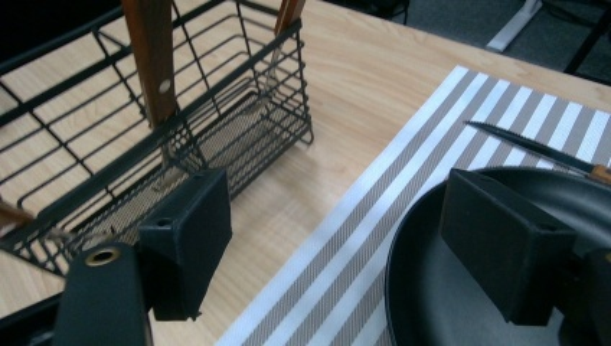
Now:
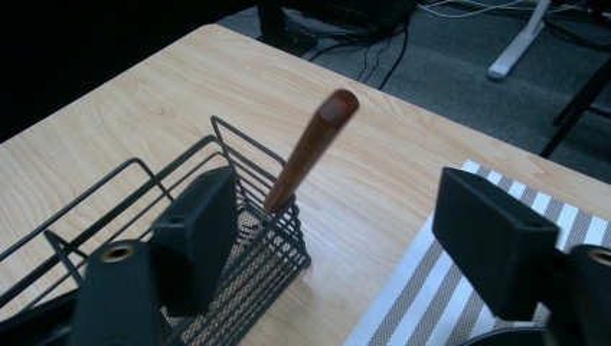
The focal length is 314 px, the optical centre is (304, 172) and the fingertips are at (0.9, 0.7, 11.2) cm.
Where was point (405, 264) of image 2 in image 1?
[399, 140]
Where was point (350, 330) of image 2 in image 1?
[348, 188]
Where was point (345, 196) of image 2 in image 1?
[344, 94]
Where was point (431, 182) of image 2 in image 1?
[423, 83]
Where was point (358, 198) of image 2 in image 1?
[356, 95]
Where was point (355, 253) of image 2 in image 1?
[353, 133]
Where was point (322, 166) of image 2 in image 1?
[323, 73]
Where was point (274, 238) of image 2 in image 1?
[273, 114]
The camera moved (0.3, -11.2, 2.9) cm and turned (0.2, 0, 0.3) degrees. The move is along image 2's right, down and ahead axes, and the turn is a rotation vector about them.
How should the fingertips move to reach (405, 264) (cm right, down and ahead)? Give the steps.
Same point in image 1: (399, 140)
Lens distortion: small
With the camera's turn undone = (399, 140) rotated by (-0.2, 0, -0.3) degrees = (399, 141)
Shift in y = 141 - 264 = -123 px
Pixels from centre = 141 - 172 = -31 px
Depth = (focal length × move down - pixels from centre × move ahead) / shift = (314 × (-11.2) - (-31) × 2.9) / (-123) = (-3516.8 - (-89.9)) / (-123) = -3426.9 / (-123) = 27.9 cm
Right of the camera = (x - centre x) × depth / focal length = (405 - 304) × 27.9 / 314 = 9.0 cm
Down from the camera = (y - centre y) × depth / focal length = (264 - 172) × 27.9 / 314 = 8.2 cm
From the fingertips = (right, down, depth) - fingertips = (9.0, 8.2, 27.9) - (0.9, 0.7, 11.2) = (8.1, 7.5, 16.7) cm
Would the fingertips close on that exact spot? no
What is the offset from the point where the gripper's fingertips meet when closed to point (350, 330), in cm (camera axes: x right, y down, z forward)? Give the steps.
Same point in image 1: (348, 188)
Lens distortion: small
With the camera's turn undone = (348, 188) rotated by (-0.2, 0, -0.3) degrees = (348, 189)
Shift in y = 189 - 330 = -141 px
Pixels from centre = 189 - 172 = 17 px
Depth = (focal length × move down - pixels from centre × move ahead) / shift = (314 × (-11.2) - 17 × 2.9) / (-141) = (-3516.8 - 49.3) / (-141) = -3566.1 / (-141) = 25.3 cm
Right of the camera = (x - centre x) × depth / focal length = (350 - 304) × 25.3 / 314 = 3.7 cm
Down from the camera = (y - centre y) × depth / focal length = (330 - 172) × 25.3 / 314 = 12.7 cm
From the fingertips = (right, down, depth) - fingertips = (3.7, 12.7, 25.3) - (0.9, 0.7, 11.2) = (2.8, 12.0, 14.1) cm
Would the fingertips close on that exact spot? no
